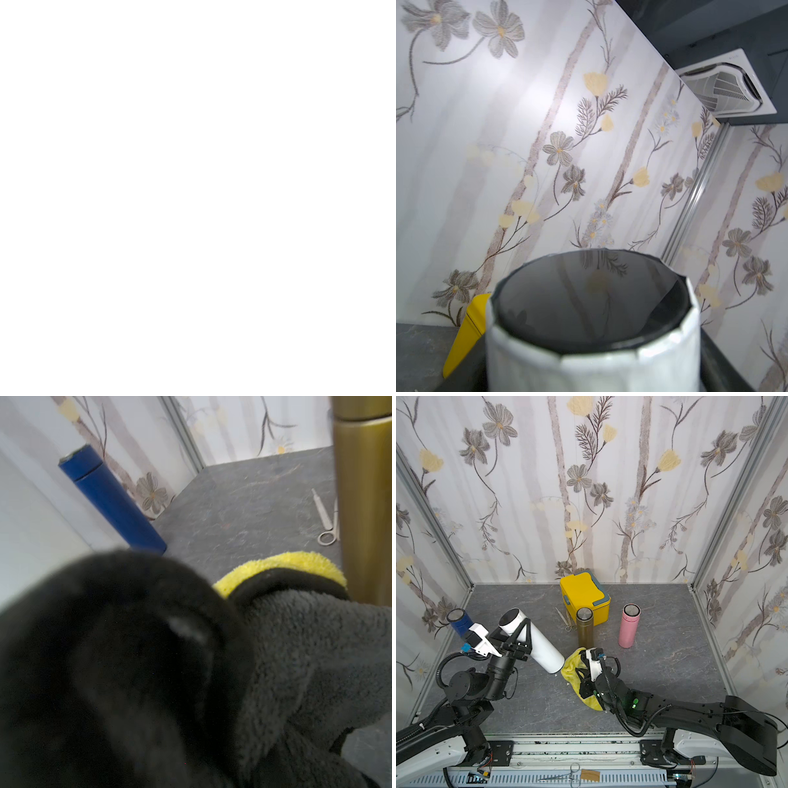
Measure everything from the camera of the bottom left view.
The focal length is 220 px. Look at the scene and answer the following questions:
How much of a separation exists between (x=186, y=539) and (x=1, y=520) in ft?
1.250

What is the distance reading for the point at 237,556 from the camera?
1.296ft

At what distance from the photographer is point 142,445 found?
655 millimetres

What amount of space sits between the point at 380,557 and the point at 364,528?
32 mm

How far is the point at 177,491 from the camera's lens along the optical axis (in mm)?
746

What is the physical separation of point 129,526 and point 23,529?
271 mm

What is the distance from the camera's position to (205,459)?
76.7 centimetres

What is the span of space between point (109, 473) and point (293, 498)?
0.343 metres

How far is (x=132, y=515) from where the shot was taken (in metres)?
0.446

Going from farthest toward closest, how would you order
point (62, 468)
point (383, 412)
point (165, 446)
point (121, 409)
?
point (165, 446) → point (121, 409) → point (62, 468) → point (383, 412)

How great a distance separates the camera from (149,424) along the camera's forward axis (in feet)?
2.139

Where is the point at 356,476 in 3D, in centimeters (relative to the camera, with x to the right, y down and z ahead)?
(10.1, -6.8, 12.2)

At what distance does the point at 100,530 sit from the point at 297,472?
1.712ft

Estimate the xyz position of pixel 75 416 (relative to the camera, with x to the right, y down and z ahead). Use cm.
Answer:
(-27.5, -38.4, 55.9)

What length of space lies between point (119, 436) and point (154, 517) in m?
0.210

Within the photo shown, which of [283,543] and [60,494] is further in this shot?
[60,494]

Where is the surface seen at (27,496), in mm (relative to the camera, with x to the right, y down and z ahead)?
(-362, -194, 547)

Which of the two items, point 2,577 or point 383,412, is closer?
point 383,412

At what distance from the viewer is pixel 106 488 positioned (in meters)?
0.412

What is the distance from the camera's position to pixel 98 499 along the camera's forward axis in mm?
416

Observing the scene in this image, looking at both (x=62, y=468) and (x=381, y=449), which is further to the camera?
(x=62, y=468)

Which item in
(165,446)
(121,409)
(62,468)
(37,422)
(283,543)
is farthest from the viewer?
(165,446)

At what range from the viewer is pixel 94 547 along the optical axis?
64.5cm
